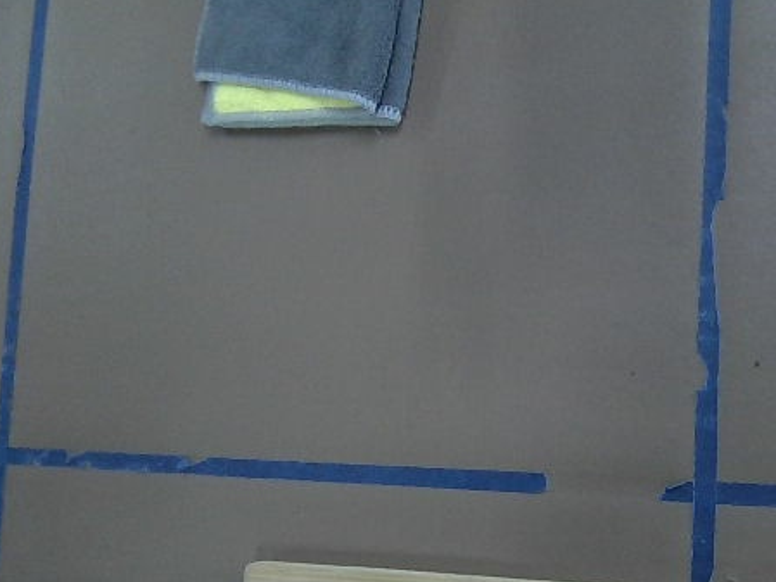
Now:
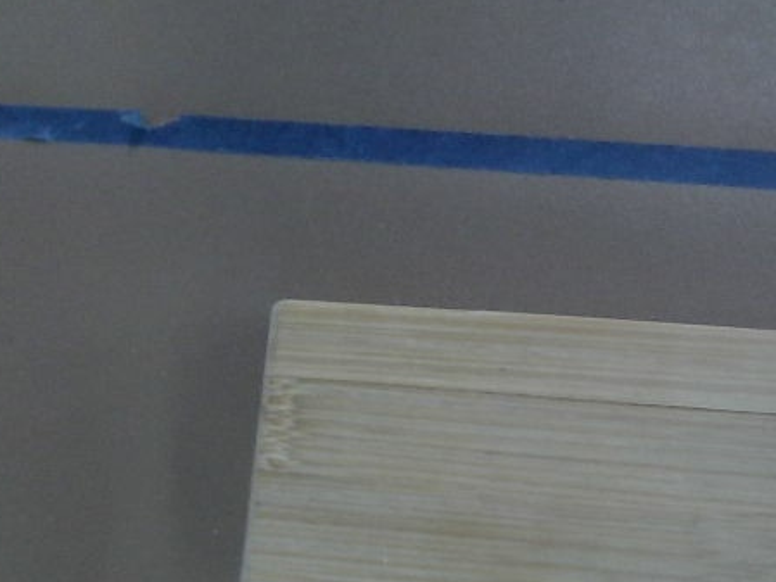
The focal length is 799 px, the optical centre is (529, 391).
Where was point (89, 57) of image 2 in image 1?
[162, 428]
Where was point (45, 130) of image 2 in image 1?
[145, 466]
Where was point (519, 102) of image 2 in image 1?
[365, 446]
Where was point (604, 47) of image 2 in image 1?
[405, 415]
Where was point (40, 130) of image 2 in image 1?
[143, 466]
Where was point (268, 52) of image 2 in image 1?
[245, 423]
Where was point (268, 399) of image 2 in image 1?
out of view
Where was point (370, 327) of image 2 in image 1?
[288, 579]
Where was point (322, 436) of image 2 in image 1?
out of view
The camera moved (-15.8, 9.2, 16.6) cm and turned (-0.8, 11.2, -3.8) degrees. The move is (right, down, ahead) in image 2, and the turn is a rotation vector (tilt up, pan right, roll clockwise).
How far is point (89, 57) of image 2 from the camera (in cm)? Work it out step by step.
Same point in image 1: (162, 428)
Lens distortion: small
Without the rotation = (162, 428) rotated by (0.8, -11.2, 3.8) degrees = (-50, 388)
Shift in y = 388 - 57 = 331 px
Pixels from centre = 388 - 391 = -3 px
Depth = (focal length · move down - pixels from centre · move ahead) / shift = (799 · 9.2 - (-3) · 16.6) / 331 = (7350.8 - (-49.8)) / 331 = 7400.6 / 331 = 22.4 cm
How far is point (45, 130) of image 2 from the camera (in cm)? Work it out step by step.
Same point in image 1: (145, 466)
Lens distortion: small
Without the rotation = (145, 466) rotated by (0.8, -11.2, 3.8) degrees = (-74, 429)
Shift in y = 429 - 130 = 299 px
Pixels from centre = 429 - 391 = 38 px
Depth = (focal length · move down - pixels from centre · move ahead) / shift = (799 · 9.2 - 38 · 16.6) / 299 = (7350.8 - 630.8) / 299 = 6720 / 299 = 22.5 cm
